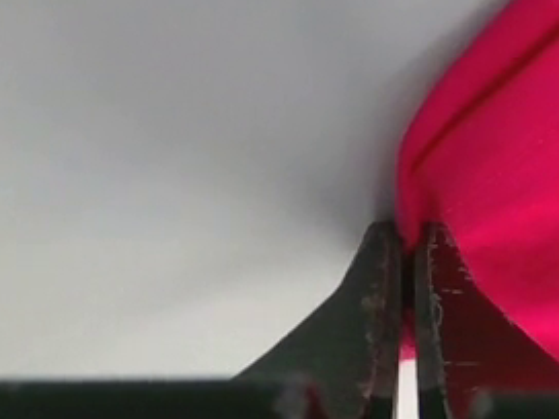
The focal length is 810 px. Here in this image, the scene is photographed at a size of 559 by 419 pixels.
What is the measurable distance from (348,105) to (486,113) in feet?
0.080

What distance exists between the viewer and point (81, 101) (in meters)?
0.128

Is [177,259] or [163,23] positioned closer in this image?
[163,23]

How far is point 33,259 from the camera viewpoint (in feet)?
0.486

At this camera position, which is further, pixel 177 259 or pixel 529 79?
pixel 177 259

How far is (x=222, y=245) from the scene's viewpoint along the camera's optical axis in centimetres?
15.1

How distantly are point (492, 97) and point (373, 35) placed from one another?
2.5 centimetres

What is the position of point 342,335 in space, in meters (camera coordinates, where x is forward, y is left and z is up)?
(0.093, -0.007, -0.014)

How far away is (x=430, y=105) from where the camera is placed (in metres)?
0.134

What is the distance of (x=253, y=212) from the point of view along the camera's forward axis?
0.147m

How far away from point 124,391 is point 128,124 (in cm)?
9.8

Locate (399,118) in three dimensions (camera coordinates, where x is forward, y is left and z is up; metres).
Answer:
(0.136, -0.021, 0.016)

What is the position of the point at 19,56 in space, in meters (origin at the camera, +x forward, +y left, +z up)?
(0.121, 0.037, 0.022)

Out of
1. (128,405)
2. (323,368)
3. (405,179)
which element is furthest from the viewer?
(405,179)

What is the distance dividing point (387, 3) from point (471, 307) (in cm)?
5.0

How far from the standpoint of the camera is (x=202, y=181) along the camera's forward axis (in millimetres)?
141

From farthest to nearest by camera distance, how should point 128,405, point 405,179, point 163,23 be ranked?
point 405,179
point 163,23
point 128,405

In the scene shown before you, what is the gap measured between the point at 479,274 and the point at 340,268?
0.029m

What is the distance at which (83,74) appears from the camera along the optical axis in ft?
0.408

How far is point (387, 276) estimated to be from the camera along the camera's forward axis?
115mm

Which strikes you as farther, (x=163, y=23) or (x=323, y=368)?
(x=163, y=23)

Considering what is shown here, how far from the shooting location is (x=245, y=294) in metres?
0.161
